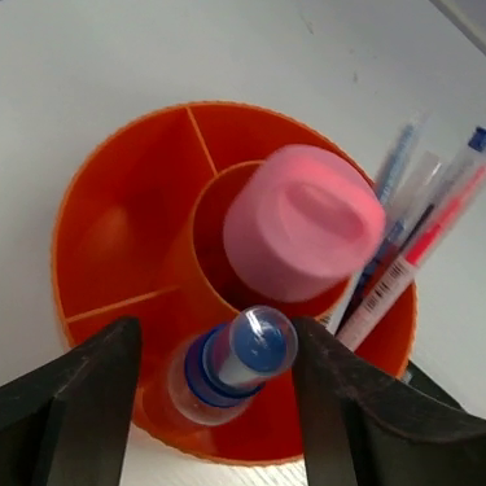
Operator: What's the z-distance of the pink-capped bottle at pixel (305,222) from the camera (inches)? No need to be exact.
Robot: About 6 inches.
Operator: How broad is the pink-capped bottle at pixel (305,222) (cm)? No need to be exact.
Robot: Best guess: 4 centimetres.
